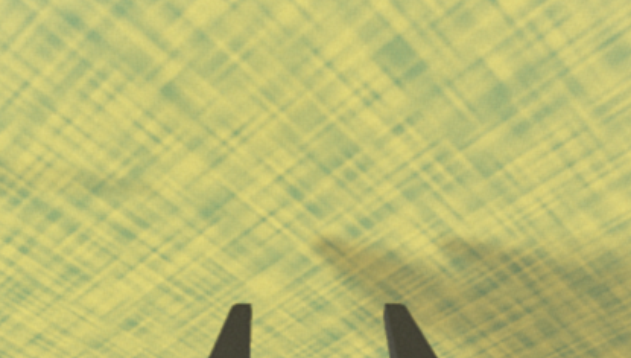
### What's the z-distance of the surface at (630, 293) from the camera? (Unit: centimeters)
18.2 cm

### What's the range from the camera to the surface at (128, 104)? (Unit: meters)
0.139 m

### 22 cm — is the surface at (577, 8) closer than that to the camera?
yep

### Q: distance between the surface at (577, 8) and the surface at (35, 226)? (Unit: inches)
5.5 in

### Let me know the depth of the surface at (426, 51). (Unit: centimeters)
13.4 cm

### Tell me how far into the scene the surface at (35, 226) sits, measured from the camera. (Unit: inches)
6.3 in

